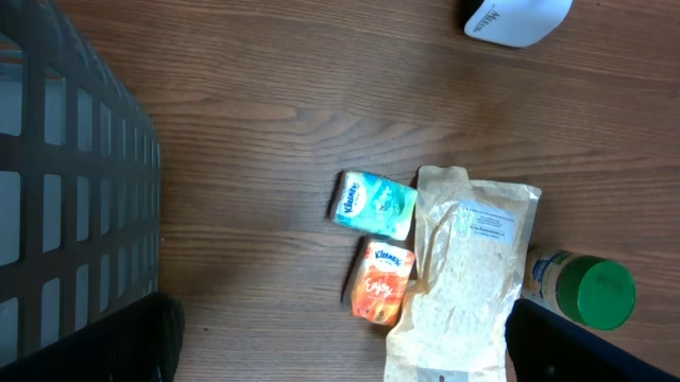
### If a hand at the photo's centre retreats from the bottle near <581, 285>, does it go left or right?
Left.

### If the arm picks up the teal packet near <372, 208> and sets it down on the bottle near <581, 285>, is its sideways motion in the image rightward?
Yes.

